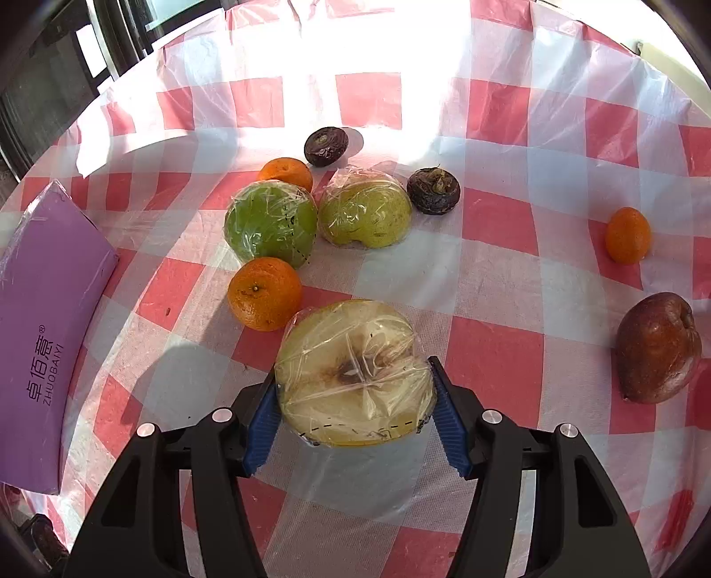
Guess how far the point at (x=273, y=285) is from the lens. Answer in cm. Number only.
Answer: 12.4
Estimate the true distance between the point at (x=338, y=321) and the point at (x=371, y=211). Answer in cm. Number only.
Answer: 7.3
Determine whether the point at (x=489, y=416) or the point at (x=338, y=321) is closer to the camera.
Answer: point at (x=489, y=416)
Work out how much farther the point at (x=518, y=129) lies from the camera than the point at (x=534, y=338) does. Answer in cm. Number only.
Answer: 3.9
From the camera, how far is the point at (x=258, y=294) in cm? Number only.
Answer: 12.1
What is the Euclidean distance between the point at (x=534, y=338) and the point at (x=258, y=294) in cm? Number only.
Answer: 14.6
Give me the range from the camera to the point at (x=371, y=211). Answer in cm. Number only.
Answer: 15.0
